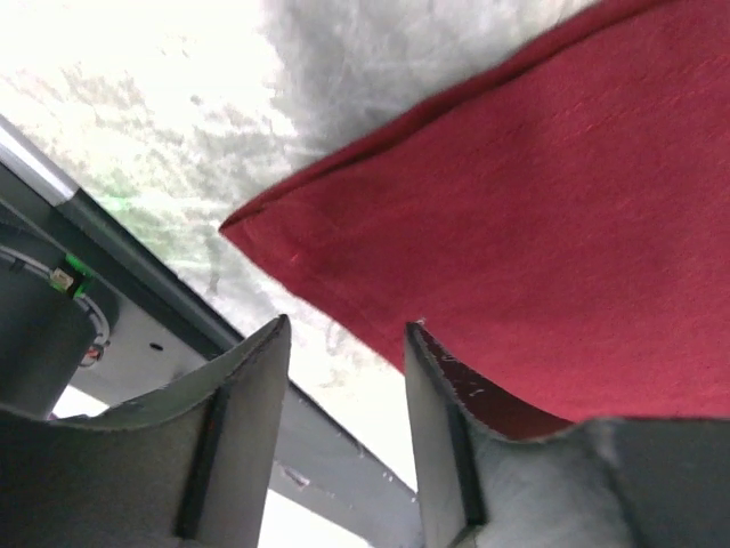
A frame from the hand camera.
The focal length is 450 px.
left or right for the red cloth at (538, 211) Right
find the forward offset of the red cloth from the fingertips along the approach axis 10 mm
